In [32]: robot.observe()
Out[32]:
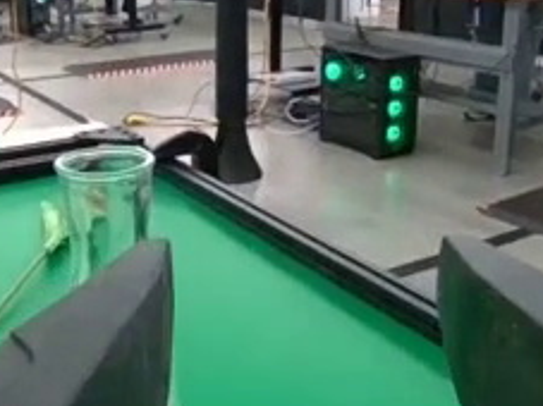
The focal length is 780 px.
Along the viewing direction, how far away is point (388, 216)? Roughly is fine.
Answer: 3.0 m
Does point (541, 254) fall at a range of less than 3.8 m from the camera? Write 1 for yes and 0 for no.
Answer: 1
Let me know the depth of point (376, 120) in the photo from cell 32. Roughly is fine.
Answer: 3.6 m
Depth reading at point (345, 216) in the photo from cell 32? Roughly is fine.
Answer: 3.0 m
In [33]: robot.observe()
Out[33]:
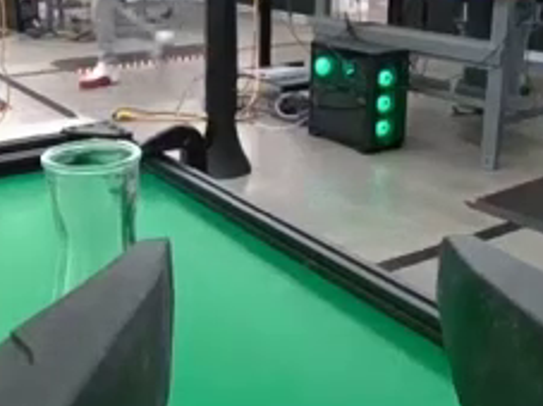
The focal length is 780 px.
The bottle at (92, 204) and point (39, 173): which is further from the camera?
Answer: point (39, 173)
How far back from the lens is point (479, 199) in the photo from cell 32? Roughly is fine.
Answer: 3.2 m
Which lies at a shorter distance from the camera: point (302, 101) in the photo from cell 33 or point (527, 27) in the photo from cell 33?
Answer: point (527, 27) in the photo from cell 33
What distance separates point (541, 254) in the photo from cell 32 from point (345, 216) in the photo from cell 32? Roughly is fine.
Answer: 0.7 m
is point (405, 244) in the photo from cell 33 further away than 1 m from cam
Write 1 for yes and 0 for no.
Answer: 1
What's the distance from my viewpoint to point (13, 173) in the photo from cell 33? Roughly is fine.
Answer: 0.8 m
